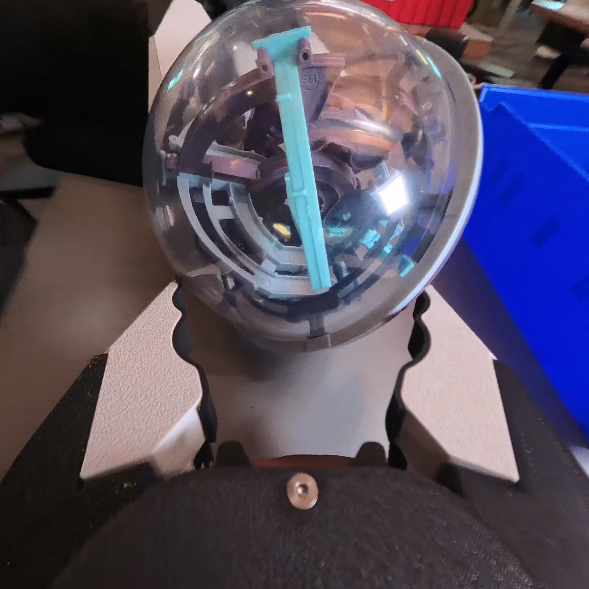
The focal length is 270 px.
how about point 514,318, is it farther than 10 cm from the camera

Yes

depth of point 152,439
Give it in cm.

Relative to the camera, point 152,439 sits at a depth of 6 cm.

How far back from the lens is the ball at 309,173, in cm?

The ball at 309,173 has a depth from the camera of 9 cm.

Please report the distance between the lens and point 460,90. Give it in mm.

Measured from the camera, point 460,90 is 94 mm away.

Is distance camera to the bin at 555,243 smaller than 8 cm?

No

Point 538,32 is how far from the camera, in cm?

The estimated depth of point 538,32 from the camera is 432 cm.

